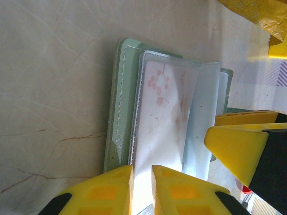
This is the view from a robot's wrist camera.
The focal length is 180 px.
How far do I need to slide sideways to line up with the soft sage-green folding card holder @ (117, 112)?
0.011m left

